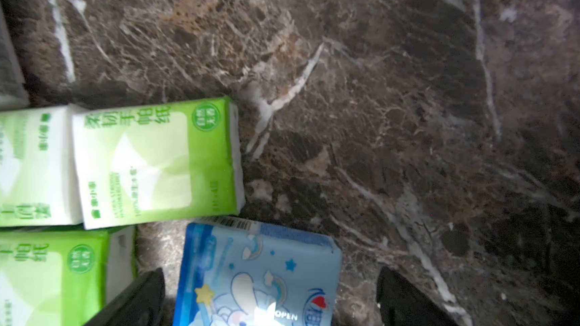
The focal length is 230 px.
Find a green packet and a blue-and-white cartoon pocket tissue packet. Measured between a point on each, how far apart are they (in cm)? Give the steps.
Green packet: at (160, 163), depth ≈ 10.0 cm
Blue-and-white cartoon pocket tissue packet: at (258, 279), depth ≈ 10.1 cm
Offset across the image ≈ 6.5 cm
Depth offset = 10.1 - 10.0 = 0.1 cm
Straight-line distance = sqrt(offset across the image^2 + depth offset^2) = sqrt(6.5^2 + 0.1^2) = 6.5 cm
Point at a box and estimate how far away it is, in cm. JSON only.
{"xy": [11, 171], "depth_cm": 10.2}
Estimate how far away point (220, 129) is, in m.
0.100
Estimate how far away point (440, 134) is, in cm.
12.4
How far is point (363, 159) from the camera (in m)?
0.125
